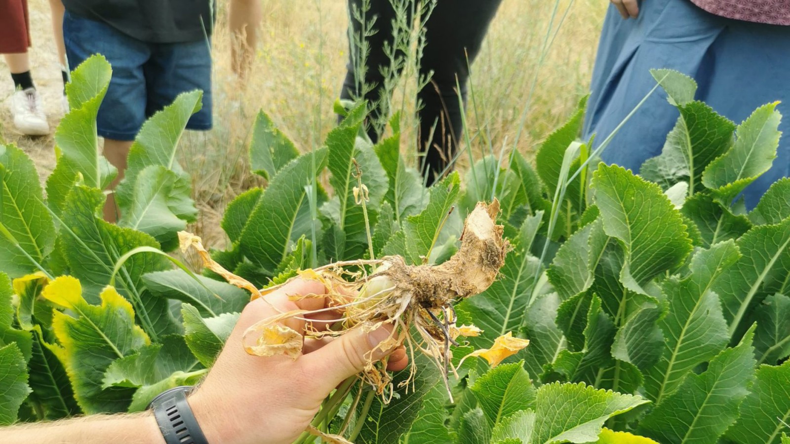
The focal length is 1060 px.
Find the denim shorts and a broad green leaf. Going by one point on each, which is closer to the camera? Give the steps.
Denim shorts: pixel (139, 74), depth ≈ 257.3 cm
Broad green leaf: pixel (692, 320), depth ≈ 139.5 cm
Comparison: 139.5 < 257.3
Closer to the camera: broad green leaf
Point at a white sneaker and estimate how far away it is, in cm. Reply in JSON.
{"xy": [28, 113], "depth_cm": 370.6}
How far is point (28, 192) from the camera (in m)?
1.48
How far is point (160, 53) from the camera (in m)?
2.63
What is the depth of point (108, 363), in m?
1.42
